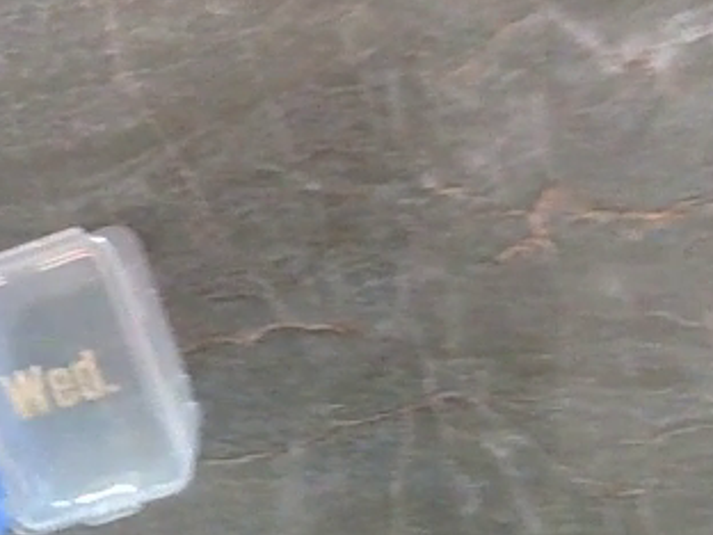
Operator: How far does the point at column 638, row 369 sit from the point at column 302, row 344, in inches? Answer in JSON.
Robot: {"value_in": 2.1}
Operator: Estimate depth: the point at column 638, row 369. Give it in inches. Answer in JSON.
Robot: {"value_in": 5.8}
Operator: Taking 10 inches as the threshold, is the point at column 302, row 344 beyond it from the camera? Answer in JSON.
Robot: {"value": false}
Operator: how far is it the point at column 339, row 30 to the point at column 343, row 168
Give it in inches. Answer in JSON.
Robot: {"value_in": 0.8}
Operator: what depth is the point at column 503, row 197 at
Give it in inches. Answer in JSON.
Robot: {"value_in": 5.6}
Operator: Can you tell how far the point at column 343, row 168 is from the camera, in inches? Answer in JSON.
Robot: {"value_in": 5.6}
